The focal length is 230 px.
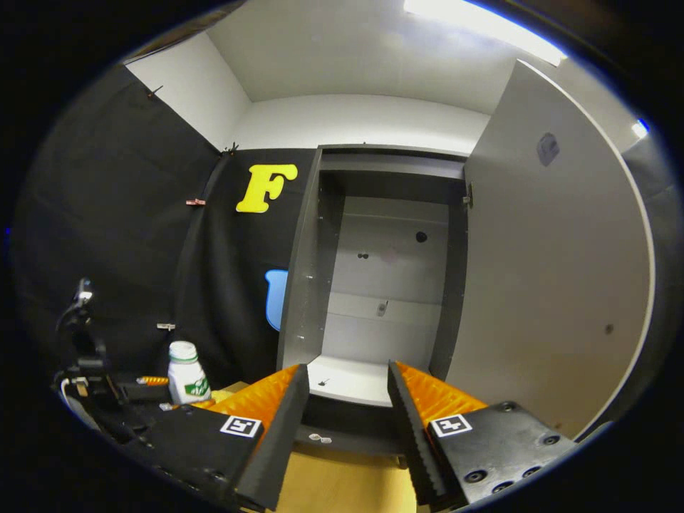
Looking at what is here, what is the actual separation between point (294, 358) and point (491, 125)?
66.6 cm

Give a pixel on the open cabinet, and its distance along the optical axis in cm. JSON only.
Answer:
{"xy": [381, 284], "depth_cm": 69.0}

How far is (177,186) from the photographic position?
2.716ft

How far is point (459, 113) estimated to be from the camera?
41.98 inches

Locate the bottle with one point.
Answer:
(187, 382)

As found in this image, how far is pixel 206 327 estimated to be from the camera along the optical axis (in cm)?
86.7

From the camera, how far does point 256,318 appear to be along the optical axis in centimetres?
86.8

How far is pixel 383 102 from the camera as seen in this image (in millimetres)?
1151

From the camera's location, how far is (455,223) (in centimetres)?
59.4

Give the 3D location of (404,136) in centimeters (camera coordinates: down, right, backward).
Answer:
(-74.1, 33.2, -105.4)

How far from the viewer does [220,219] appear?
3.203 feet

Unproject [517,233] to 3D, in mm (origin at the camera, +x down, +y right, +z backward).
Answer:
(-35, 219, -225)

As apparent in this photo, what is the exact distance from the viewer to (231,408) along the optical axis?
0.076 meters

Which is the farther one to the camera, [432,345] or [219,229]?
[219,229]

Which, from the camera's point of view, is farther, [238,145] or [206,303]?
[238,145]

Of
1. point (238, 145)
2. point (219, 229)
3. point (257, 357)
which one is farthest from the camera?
point (238, 145)

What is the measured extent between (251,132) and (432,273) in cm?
141.8

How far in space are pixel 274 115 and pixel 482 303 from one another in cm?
163.5

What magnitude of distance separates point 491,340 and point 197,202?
4.054 ft
